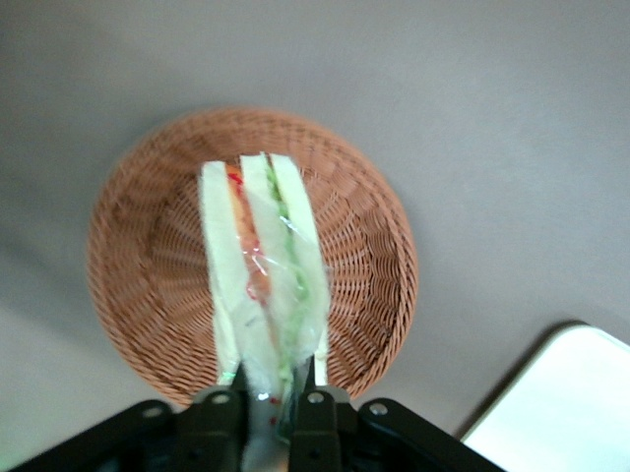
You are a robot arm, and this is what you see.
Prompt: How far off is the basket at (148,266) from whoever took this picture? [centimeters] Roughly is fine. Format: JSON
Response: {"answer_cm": 38}

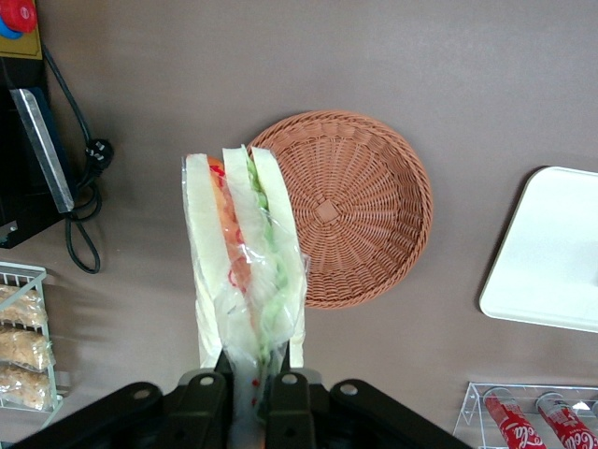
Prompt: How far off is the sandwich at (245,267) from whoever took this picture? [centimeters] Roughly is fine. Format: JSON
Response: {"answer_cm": 14}

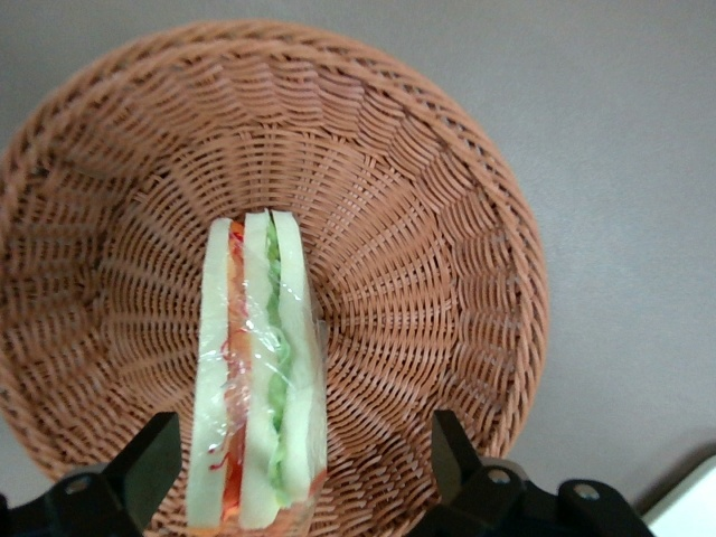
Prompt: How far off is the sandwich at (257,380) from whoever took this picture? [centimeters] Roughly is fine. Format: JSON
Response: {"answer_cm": 18}

